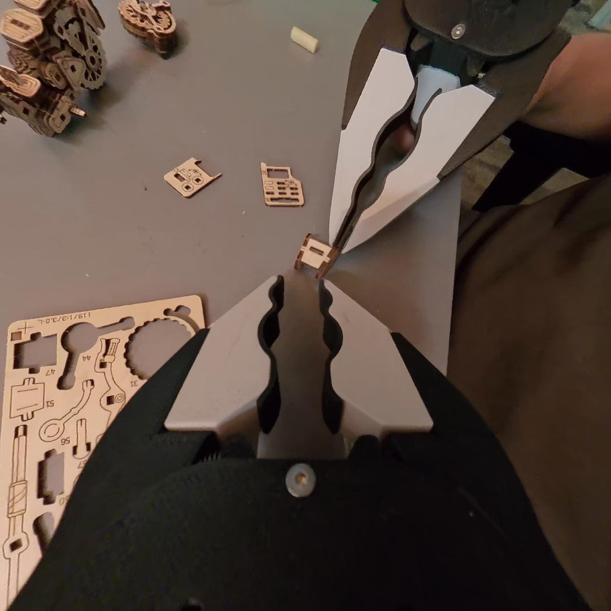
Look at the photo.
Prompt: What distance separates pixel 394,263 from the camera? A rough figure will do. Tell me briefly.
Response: Approximately 0.19 metres.

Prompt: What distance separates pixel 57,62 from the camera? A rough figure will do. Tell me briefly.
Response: Approximately 0.15 metres.

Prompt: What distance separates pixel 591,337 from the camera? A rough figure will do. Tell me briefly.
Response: Approximately 0.15 metres.

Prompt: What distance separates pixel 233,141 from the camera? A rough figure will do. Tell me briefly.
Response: Approximately 0.19 metres.

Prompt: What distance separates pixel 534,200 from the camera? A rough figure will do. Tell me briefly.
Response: Approximately 0.86 metres.

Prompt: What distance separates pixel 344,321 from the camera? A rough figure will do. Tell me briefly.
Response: Approximately 0.10 metres.

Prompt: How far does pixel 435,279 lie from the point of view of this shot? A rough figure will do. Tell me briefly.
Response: 0.19 metres from the camera.

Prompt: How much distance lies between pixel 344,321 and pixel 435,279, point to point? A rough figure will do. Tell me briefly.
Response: That's roughly 0.13 metres.

